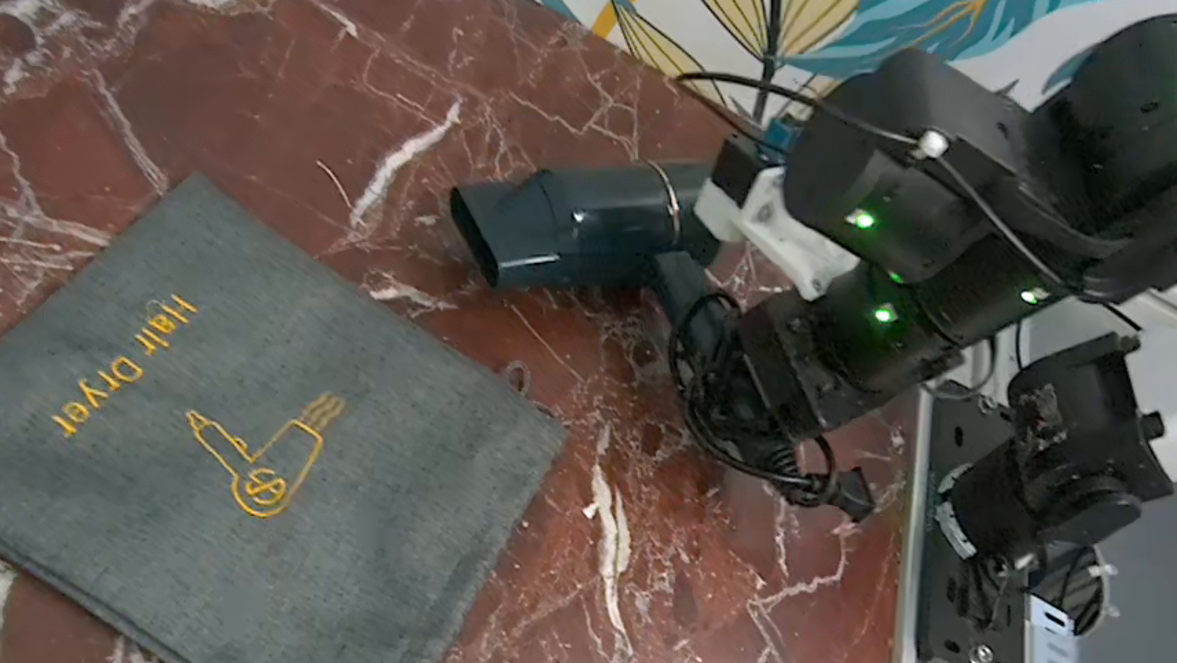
How wide must the gripper open to fit around the grey pouch seen at (220, 446)? Answer: 247mm
distance from camera to the grey pouch seen at (220, 446)? Answer: 451mm
